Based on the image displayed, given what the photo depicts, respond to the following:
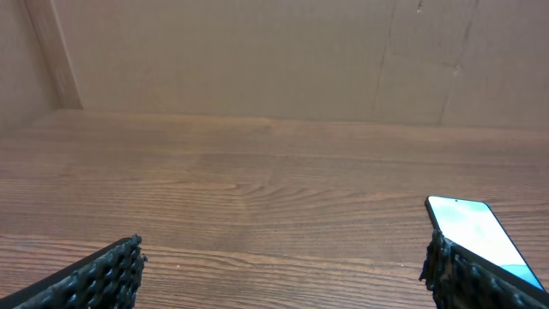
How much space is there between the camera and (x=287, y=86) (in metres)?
0.593

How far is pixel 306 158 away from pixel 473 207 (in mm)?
242

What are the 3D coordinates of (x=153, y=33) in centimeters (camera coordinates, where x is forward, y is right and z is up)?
(56.4, -24.9, 24.8)

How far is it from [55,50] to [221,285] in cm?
64.4

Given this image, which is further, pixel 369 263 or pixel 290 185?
pixel 290 185

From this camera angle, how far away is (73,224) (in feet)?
1.093

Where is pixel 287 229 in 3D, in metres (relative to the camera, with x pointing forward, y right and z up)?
(0.332, 0.015, -0.089)

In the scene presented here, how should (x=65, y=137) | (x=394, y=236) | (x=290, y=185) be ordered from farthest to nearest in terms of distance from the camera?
(x=65, y=137), (x=290, y=185), (x=394, y=236)

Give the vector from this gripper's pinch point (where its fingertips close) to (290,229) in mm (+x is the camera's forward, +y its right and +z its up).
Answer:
(237, 19, -55)

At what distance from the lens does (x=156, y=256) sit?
295mm

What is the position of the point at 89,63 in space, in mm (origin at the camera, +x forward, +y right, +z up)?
(606, -408, 200)

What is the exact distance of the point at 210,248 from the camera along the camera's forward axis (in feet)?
1.001

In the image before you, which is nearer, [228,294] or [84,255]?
[228,294]

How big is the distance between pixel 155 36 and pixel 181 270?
48.4 centimetres

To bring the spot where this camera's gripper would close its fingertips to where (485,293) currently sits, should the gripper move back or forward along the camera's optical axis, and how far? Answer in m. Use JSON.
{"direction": "back", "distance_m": 0.026}

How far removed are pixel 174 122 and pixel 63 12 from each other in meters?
0.308

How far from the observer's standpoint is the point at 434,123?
60.5cm

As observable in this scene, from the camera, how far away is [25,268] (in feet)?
0.921

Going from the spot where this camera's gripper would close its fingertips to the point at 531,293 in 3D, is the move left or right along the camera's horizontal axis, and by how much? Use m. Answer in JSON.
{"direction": "right", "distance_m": 0.057}

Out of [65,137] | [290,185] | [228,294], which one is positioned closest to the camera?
[228,294]

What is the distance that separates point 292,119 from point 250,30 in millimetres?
200

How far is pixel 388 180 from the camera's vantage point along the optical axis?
1.382 ft

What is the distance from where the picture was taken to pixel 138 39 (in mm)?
572

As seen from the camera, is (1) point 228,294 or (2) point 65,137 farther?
(2) point 65,137

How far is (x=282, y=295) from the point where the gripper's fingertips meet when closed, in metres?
0.192

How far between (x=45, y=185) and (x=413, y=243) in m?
0.499

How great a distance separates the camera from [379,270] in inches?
11.20
